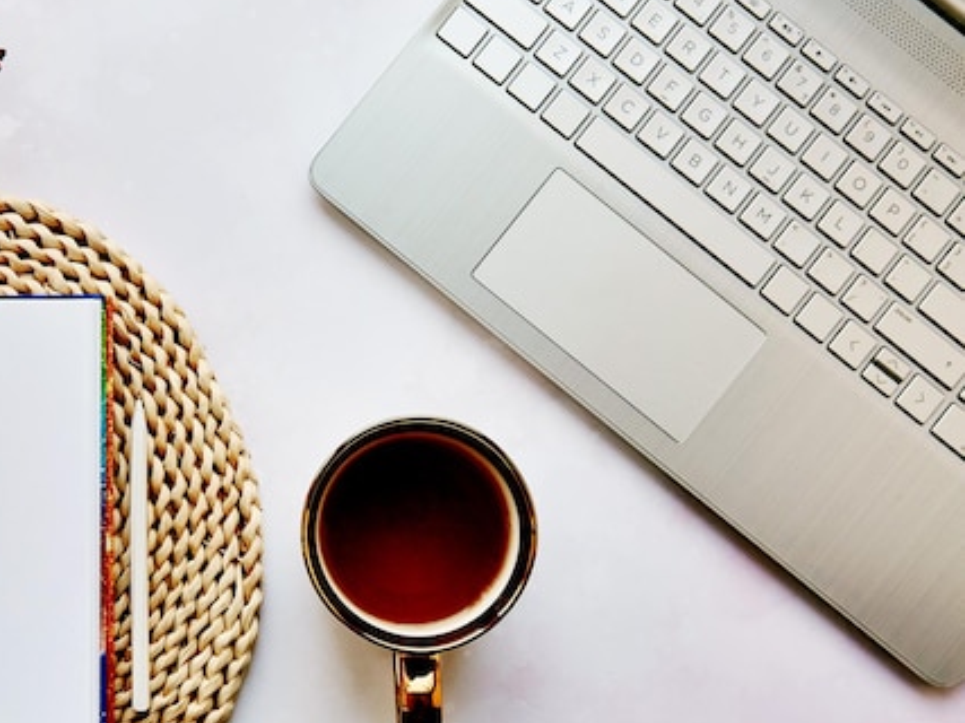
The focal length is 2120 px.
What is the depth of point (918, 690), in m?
0.92
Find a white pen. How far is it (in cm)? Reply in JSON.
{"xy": [138, 559], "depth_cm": 88.8}
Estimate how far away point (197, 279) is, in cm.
91.8
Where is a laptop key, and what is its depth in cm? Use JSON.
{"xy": [676, 199], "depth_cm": 88.9}
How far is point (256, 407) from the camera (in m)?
0.92
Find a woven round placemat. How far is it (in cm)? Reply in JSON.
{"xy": [184, 541], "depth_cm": 89.4}
